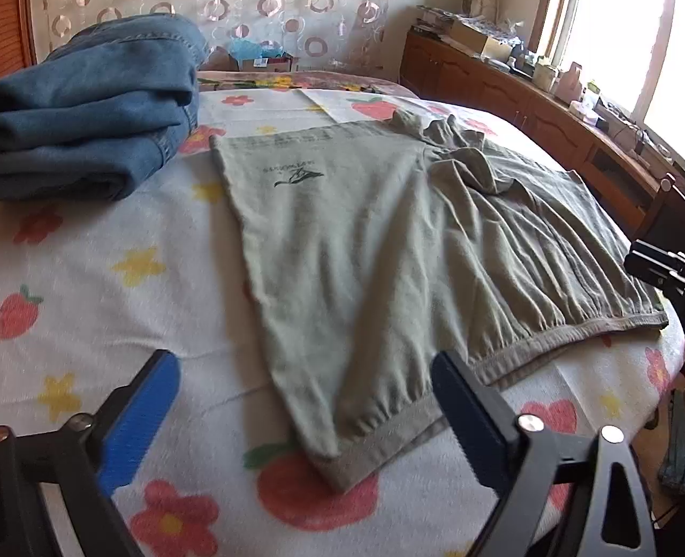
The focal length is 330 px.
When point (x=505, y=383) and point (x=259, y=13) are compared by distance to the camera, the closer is point (x=505, y=383).
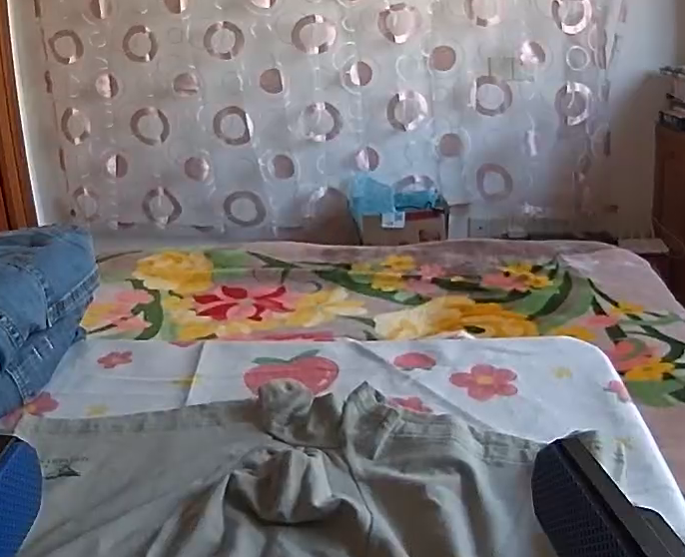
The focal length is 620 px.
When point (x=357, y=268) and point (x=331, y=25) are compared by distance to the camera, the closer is point (x=357, y=268).
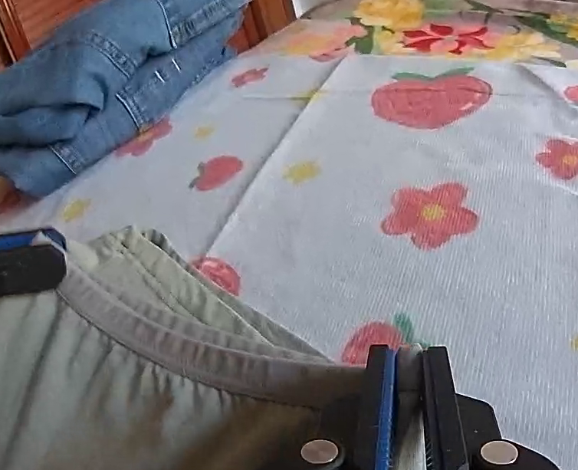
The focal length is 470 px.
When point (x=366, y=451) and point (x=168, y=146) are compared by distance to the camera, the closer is point (x=366, y=451).
